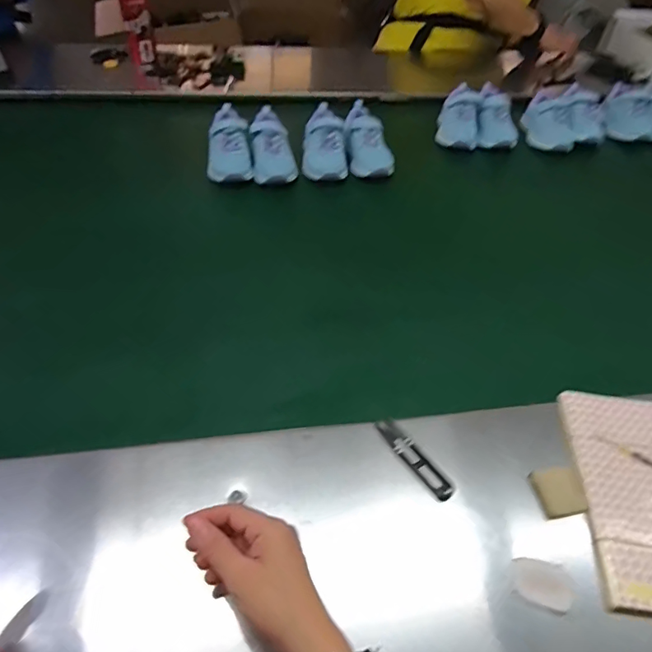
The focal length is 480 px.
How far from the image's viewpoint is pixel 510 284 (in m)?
0.808

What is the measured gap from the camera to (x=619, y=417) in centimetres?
51.4

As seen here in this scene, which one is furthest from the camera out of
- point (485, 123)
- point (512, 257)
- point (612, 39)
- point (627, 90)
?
point (612, 39)

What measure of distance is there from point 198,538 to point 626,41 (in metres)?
1.496

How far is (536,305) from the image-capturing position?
2.646 feet

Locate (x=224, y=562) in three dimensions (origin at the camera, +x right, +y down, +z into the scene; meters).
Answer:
(-0.074, 0.173, 0.351)

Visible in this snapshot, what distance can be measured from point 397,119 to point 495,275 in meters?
0.430

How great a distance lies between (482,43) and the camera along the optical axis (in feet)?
4.147

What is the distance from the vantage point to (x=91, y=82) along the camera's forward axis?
45.91 inches

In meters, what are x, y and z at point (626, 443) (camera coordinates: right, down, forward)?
(0.310, 0.121, 0.495)

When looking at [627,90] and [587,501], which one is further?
[627,90]

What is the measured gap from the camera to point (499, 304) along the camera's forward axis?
0.814 meters

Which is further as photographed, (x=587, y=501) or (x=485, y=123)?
(x=485, y=123)

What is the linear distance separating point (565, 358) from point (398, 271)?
0.318 metres

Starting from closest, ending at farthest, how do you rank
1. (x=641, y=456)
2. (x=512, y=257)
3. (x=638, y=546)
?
(x=638, y=546), (x=641, y=456), (x=512, y=257)

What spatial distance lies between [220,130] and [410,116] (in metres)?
0.434

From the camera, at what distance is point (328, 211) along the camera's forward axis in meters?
0.847

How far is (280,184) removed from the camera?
2.719 ft

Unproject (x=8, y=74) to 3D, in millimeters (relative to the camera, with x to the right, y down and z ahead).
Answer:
(-670, -531, 1014)

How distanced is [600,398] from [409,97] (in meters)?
0.841

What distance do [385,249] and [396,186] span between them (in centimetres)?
11.8

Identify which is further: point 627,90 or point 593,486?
point 627,90

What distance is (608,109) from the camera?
101.6cm
